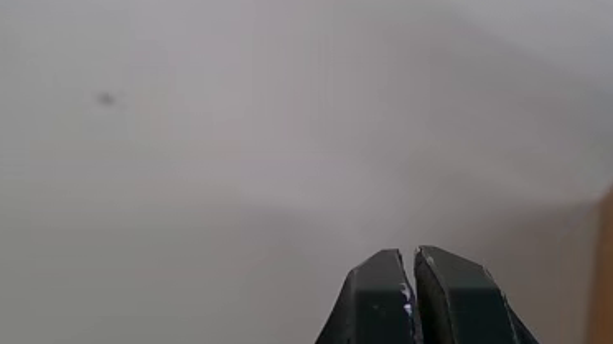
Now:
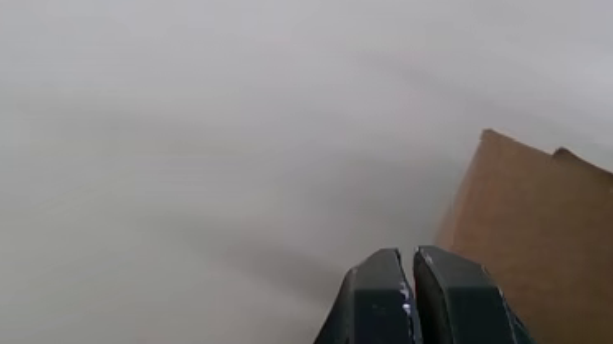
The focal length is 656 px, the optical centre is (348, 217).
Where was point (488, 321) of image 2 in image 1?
on the gripper
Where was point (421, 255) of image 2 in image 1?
on the gripper
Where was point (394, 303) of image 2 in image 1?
on the gripper
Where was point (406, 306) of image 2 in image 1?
on the gripper
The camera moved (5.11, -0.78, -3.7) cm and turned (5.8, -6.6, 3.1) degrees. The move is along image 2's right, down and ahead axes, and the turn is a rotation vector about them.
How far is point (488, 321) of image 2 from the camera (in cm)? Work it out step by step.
Match in image 1: it moves with the camera, so can't triangulate
Estimated depth: about 7.1 cm
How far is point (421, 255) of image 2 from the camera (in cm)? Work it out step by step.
Match in image 1: it moves with the camera, so can't triangulate
Estimated depth: about 8.8 cm
